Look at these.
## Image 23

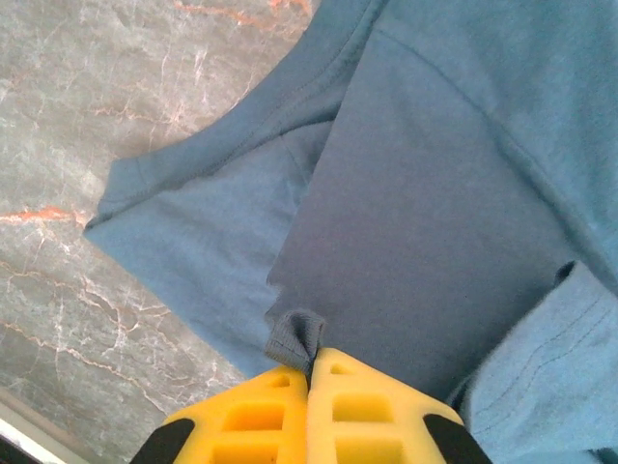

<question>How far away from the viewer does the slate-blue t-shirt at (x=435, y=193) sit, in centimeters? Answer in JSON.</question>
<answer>{"answer_cm": 19.0}</answer>
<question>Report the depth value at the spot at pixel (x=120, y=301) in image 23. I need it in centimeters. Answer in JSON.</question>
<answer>{"answer_cm": 20.9}</answer>
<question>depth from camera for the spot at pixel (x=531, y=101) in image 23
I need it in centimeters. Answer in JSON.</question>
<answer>{"answer_cm": 18.3}</answer>
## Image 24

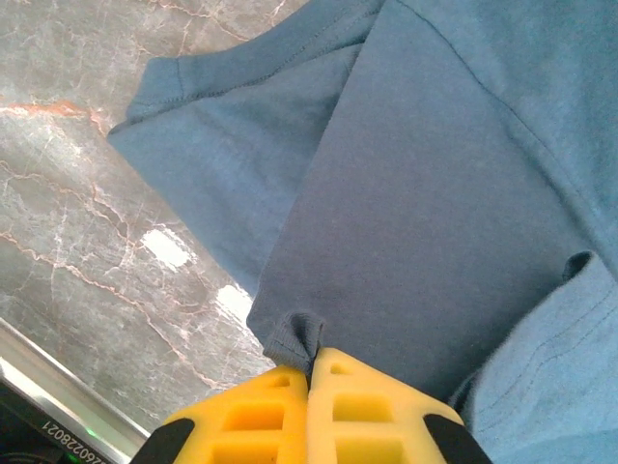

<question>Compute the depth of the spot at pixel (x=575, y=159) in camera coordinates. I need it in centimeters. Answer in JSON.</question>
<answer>{"answer_cm": 18.5}</answer>
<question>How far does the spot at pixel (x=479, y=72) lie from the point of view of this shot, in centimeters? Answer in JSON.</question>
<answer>{"answer_cm": 18.2}</answer>
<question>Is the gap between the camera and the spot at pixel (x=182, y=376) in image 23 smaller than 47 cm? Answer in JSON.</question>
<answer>{"answer": true}</answer>
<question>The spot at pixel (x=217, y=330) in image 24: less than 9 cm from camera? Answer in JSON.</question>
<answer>{"answer": false}</answer>
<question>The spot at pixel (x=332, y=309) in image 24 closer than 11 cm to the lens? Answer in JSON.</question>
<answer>{"answer": false}</answer>
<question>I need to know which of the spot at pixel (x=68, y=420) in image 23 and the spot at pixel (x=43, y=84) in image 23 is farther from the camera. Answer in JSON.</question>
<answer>{"answer": "spot at pixel (x=68, y=420) in image 23"}</answer>
